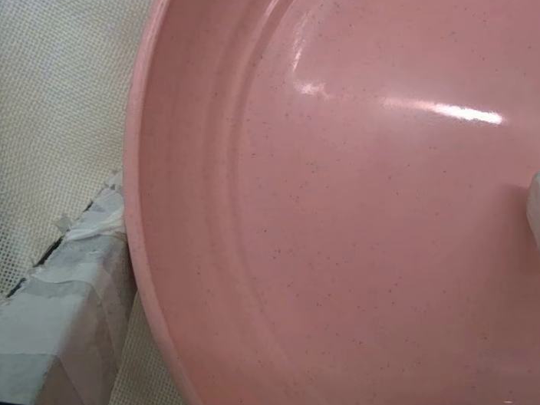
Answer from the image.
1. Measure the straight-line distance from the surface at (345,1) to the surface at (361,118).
3.0 centimetres.
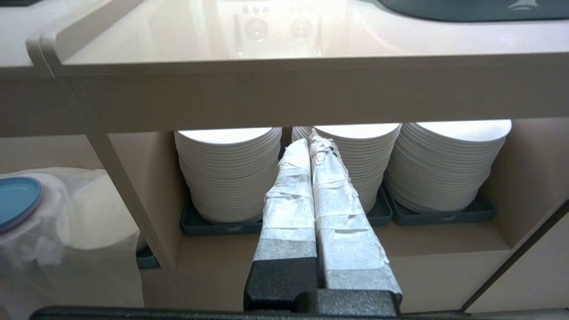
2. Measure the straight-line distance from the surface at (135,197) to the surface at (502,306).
111.6 centimetres.
